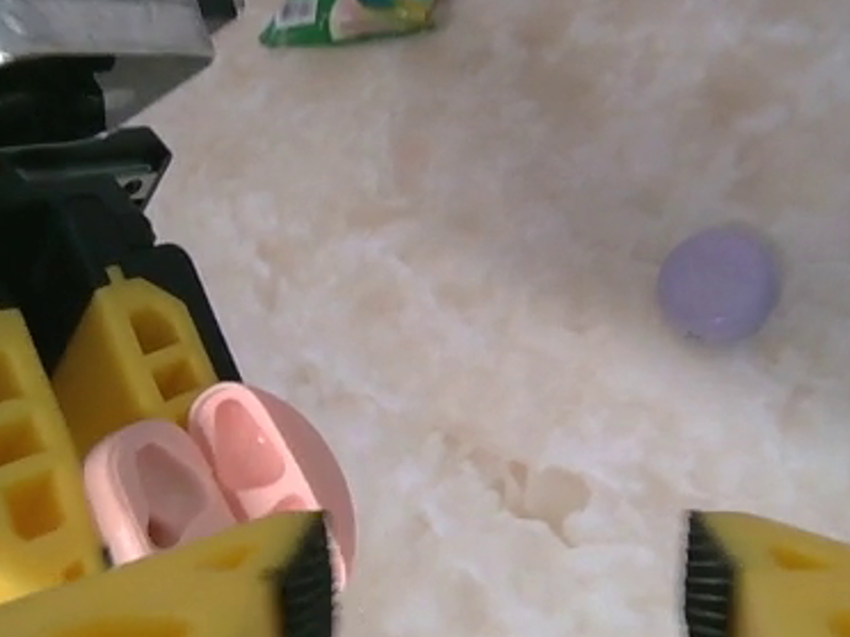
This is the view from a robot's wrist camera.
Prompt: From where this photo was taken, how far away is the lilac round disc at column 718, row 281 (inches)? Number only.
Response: 14.7

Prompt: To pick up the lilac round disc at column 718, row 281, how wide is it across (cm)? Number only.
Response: 5.2

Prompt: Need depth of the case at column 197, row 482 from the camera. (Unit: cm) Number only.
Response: 17.0

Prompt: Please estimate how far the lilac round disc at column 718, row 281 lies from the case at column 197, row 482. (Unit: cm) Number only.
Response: 25.1

